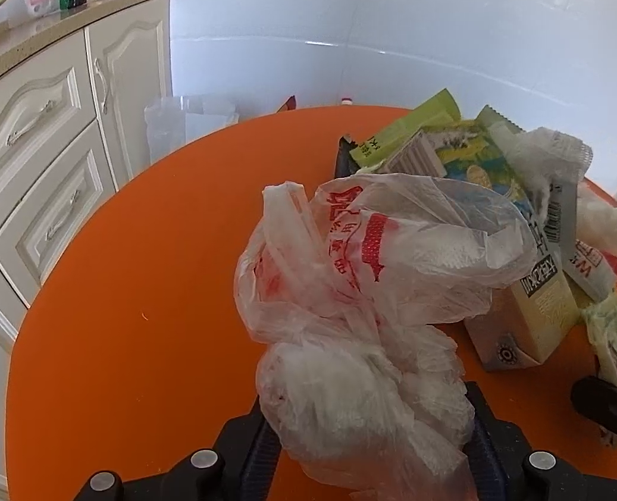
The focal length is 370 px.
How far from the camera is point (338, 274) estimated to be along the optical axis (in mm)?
96

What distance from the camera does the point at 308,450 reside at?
0.256 ft

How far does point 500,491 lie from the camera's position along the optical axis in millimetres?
57

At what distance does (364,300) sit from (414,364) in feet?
0.07

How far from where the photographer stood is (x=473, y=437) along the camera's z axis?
0.08m

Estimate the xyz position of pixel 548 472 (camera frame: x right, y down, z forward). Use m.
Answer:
(0.049, 0.047, 0.055)

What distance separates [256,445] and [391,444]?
0.03m

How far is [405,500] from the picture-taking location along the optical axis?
0.08m

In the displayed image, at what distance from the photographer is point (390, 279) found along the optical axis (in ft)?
0.30

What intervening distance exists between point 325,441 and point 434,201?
2.86 inches

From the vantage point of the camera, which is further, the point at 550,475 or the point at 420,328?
the point at 420,328

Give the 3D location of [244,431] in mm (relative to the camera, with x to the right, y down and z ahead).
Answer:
(-17, 44, 83)

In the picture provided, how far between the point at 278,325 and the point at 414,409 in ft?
0.14

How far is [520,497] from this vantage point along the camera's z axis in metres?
0.05

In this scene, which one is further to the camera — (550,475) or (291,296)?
(291,296)

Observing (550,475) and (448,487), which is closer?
(550,475)

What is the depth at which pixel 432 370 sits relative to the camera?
8.9cm

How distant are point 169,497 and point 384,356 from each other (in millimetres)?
63

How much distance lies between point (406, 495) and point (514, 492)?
0.108 feet

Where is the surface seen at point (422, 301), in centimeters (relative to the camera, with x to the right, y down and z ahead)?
(3.0, 1.3, 9.2)

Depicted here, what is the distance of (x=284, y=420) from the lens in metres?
0.08
